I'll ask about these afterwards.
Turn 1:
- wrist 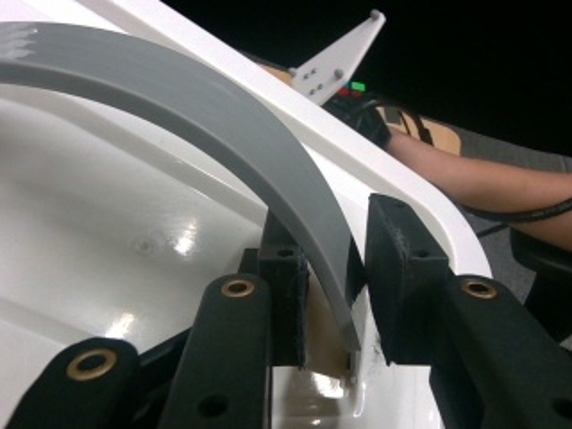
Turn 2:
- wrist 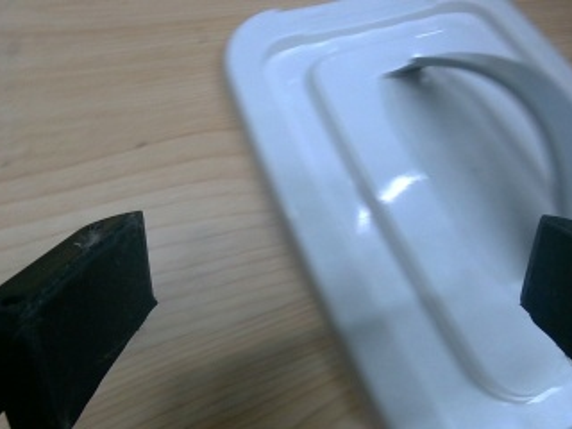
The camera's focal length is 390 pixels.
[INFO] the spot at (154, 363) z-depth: 13.5 centimetres
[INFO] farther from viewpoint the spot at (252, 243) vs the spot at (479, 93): The spot at (479, 93)
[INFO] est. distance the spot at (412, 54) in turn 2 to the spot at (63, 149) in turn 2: 17.8 centimetres
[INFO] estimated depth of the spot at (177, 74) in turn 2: 19.1 centimetres
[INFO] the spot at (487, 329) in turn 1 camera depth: 6.1 centimetres
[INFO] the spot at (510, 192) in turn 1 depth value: 35.8 centimetres
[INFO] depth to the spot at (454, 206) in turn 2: 16.8 centimetres
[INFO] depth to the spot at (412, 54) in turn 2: 20.7 centimetres
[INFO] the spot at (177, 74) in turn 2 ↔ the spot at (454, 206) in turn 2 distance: 14.5 centimetres
